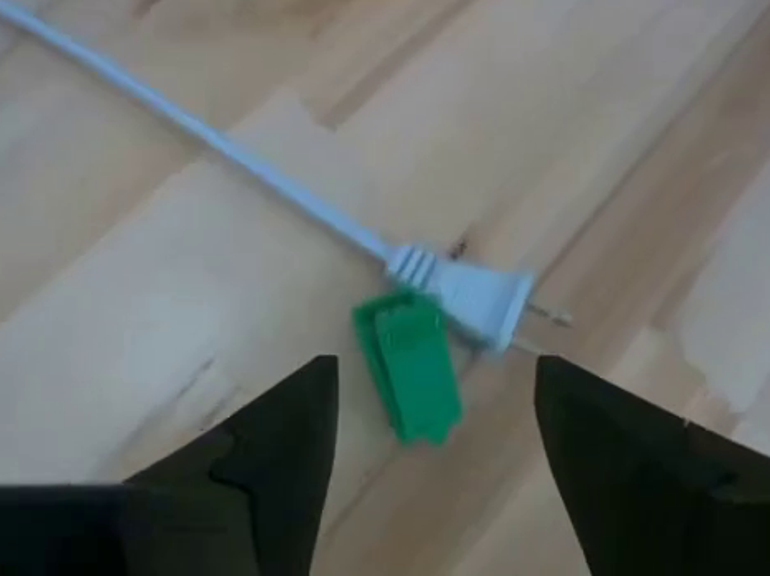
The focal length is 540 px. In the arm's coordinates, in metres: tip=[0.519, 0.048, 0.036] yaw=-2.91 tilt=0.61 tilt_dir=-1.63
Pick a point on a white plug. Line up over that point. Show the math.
White plug: at (484, 304)
Going straight down, the gripper lands at: (414, 383)
Gap right in the picture ≈ 0.020 m
Gap up in the picture ≈ 0.021 m
Picture right, in the arm's axes = (cos(yaw), sin(yaw)) = (cos(-2.91), sin(-2.91)) = (-0.973, -0.230)
Picture up, in the arm's axes = (-sin(yaw), cos(yaw)) = (0.230, -0.973)
Move = gap right × picture right + gap up × picture up = 0.020 × (-0.973, -0.230) + 0.021 × (0.230, -0.973) = (-0.015, -0.025) m
New position = tip + move = (0.519, 0.048) + (-0.015, -0.025) = (0.504, 0.023) m
Length of the move = √((-0.015)² + (-0.025)²) = 0.029 m
Lined up already (within 0.02 m)? 0.029 ≥ 0.02, so no
